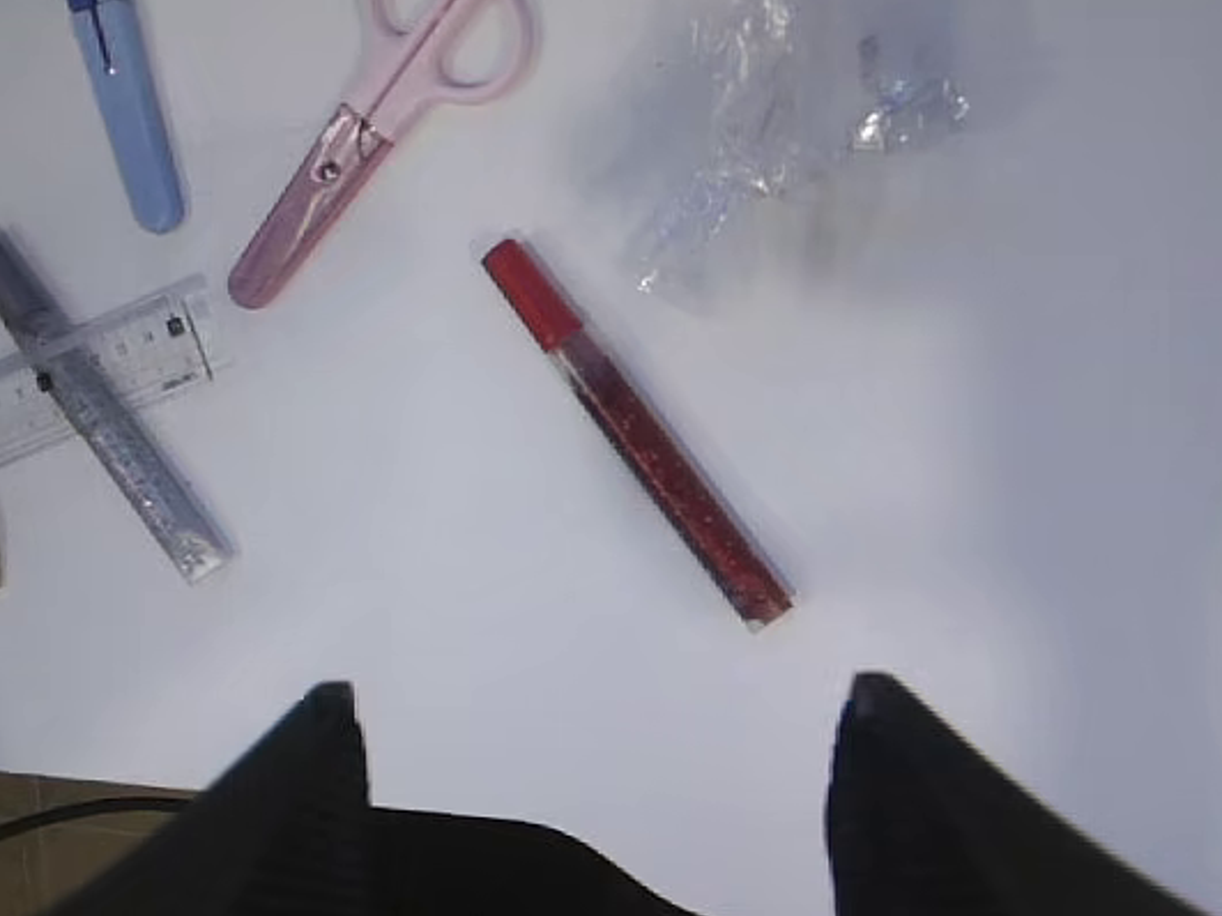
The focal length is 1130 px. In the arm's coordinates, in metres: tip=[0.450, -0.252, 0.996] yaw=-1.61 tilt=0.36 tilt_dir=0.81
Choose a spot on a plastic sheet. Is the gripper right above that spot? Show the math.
Plastic sheet: at (783, 102)
Spot straight below the gripper: (777, 424)
Gap right in the image ≈ 0.000 m
Gap up in the image ≈ 0.086 m
Image right, in the arm's axes = (cos(yaw), sin(yaw)) = (cos(-1.61), sin(-1.61)) = (-0.039, -0.999)
Image up, in the arm's axes = (-sin(yaw), cos(yaw)) = (0.999, -0.039)
Move = gap right * image right + gap up * image up = 0.000 * (-0.039, -0.999) + 0.086 * (0.999, -0.039) = (0.086, -0.003) m
New position = tip + move = (0.450, -0.252) + (0.086, -0.003) = (0.536, -0.255) m
Distance to move = sqrt(0.086^2 + (-0.003)^2) = 0.086 m
Lined up (within 0.02 m)? 0.086 >= 0.02, so no
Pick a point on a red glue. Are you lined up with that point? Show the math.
Red glue: at (634, 436)
Spot straight below the gripper: (777, 424)
Gap right in the image ≈ -0.039 m
Gap up in the image ≈ -0.004 m
Image right, in the arm's axes = (cos(yaw), sin(yaw)) = (cos(-1.61), sin(-1.61)) = (-0.039, -0.999)
Image up, in the arm's axes = (-sin(yaw), cos(yaw)) = (0.999, -0.039)
Move = gap right * image right + gap up * image up = -0.039 * (-0.039, -0.999) + (-0.004) * (0.999, -0.039) = (-0.002, 0.039) m
New position = tip + move = (0.450, -0.252) + (-0.002, 0.039) = (0.448, -0.213) m
Distance to move = sqrt((-0.002)^2 + 0.039^2) = 0.039 m
Lined up (within 0.02 m)? 0.039 >= 0.02, so no
